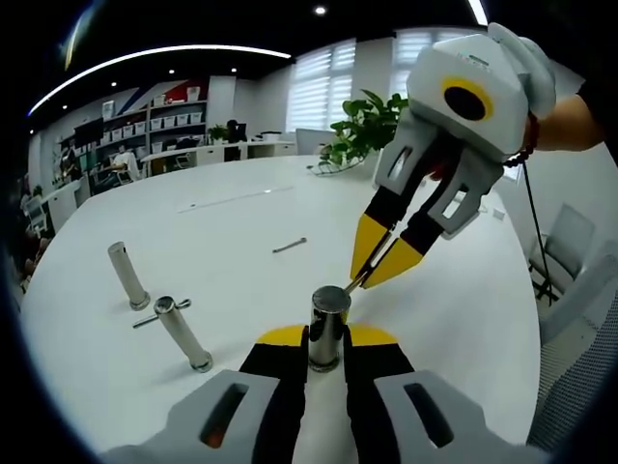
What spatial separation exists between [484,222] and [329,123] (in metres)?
3.31

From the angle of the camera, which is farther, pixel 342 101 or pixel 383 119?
pixel 342 101

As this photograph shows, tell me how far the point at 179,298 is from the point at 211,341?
65 millimetres

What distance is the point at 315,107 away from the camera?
329.5 cm

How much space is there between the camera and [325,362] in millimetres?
118

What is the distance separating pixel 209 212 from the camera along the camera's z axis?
341mm

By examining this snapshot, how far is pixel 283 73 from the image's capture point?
3681mm

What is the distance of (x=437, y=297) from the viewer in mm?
192

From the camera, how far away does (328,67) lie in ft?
9.09

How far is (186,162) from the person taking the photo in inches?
130.80

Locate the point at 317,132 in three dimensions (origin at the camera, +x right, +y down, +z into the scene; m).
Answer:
(-0.036, -0.891, 1.625)

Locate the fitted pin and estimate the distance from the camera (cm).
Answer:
(182,333), 8.6 cm

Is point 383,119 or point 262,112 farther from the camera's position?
point 262,112

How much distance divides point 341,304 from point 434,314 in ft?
0.42

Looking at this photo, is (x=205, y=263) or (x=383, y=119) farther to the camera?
(x=383, y=119)

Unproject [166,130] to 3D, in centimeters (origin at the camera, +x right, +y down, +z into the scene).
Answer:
(-354.2, -239.4, 322.4)

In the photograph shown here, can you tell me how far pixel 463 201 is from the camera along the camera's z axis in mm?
104

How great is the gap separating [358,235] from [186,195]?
47.0 centimetres
